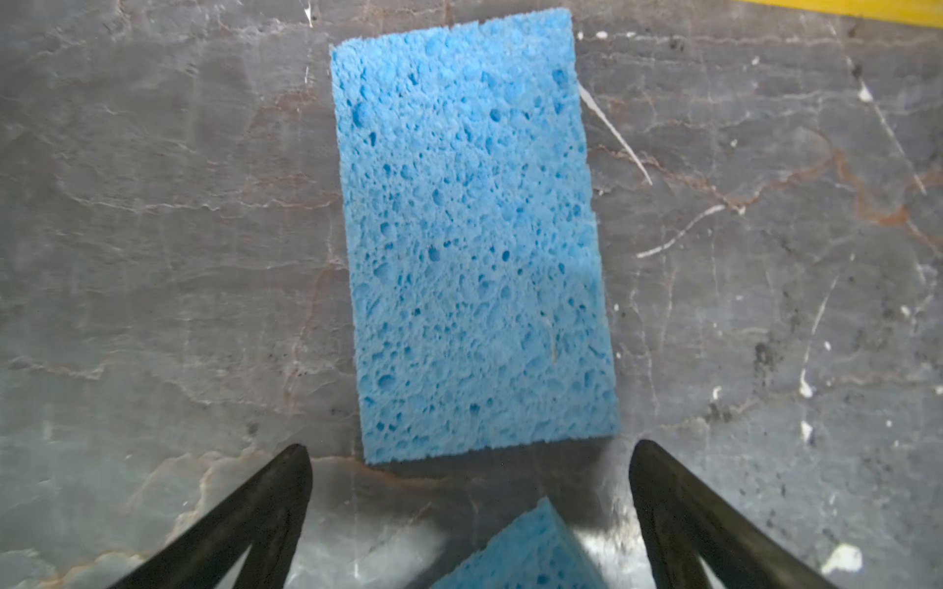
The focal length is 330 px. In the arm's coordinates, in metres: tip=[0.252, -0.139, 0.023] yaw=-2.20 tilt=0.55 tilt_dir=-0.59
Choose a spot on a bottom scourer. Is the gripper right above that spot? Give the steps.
Bottom scourer: at (535, 555)
Where the gripper would land: (467, 448)
Error right in the image ~ 0.019 m
Error up in the image ~ -0.022 m
Image right, in the arm's axes = (cos(yaw), sin(yaw)) = (cos(-2.20), sin(-2.20)) = (-0.589, -0.808)
Image up, in the arm's axes = (-sin(yaw), cos(yaw)) = (0.808, -0.589)
Move = error right * image right + error up * image up = 0.019 * (-0.589, -0.808) + (-0.022) * (0.808, -0.589) = (-0.029, -0.002) m
New position = tip + move = (0.252, -0.139) + (-0.029, -0.002) = (0.223, -0.141) m
Length of the move = sqrt((-0.029)**2 + (-0.002)**2) = 0.029 m
Lined up (within 0.02 m)? 0.029 >= 0.02, so no
